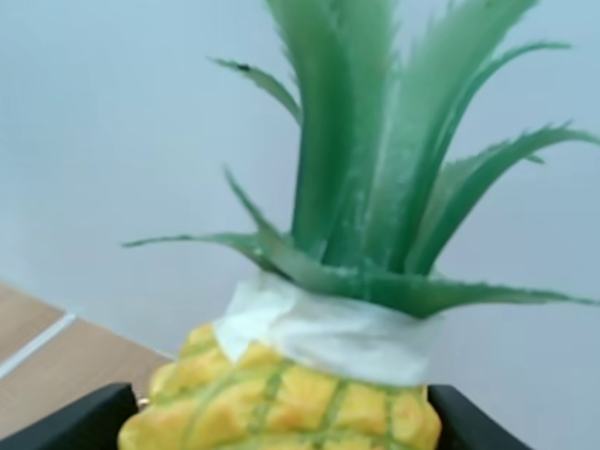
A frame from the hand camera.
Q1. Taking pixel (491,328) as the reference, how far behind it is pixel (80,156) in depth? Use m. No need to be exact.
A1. 0.11 m

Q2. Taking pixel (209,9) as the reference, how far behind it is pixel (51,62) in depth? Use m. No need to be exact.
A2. 0.09 m

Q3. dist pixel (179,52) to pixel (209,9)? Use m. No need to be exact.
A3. 0.04 m

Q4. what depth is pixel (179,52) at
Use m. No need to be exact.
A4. 0.35 m

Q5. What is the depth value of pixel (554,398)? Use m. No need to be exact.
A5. 0.34 m

